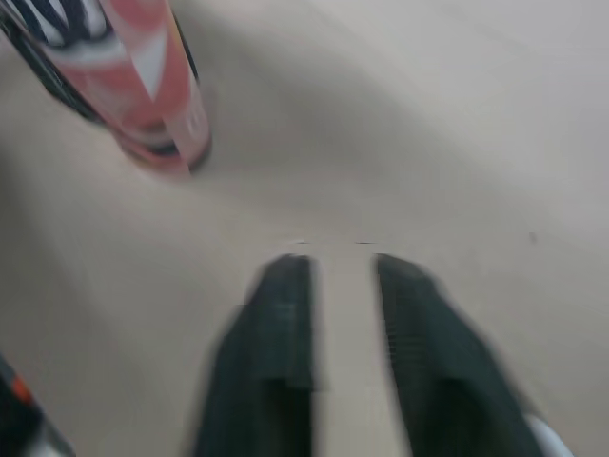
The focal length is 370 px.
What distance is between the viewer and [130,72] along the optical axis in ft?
0.510

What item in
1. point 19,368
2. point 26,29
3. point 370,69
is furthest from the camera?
point 370,69

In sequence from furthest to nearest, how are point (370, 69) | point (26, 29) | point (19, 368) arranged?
point (370, 69) → point (19, 368) → point (26, 29)

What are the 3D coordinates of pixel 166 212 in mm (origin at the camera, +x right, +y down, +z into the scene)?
(-87, -10, 231)

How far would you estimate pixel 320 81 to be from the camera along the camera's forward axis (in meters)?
0.266

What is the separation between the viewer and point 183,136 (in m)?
0.206

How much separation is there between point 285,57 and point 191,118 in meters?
0.109

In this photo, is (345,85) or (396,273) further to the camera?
(345,85)

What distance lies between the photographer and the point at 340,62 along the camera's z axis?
27.3 cm

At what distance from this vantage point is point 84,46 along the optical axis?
0.139 m

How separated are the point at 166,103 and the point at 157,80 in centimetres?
1.4

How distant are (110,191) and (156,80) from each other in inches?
3.96

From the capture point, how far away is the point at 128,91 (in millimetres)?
162

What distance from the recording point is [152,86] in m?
0.167

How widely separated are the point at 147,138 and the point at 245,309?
6.10 inches

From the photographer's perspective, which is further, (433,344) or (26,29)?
(26,29)

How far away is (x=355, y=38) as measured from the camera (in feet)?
0.930

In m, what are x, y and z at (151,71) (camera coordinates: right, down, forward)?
(-0.068, -0.069, 0.162)

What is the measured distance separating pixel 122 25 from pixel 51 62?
3.7cm

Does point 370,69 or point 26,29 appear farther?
point 370,69

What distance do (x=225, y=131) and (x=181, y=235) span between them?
78mm

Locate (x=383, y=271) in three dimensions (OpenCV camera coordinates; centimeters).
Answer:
(1.8, 1.0, 8.7)

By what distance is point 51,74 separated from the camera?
15.9 cm
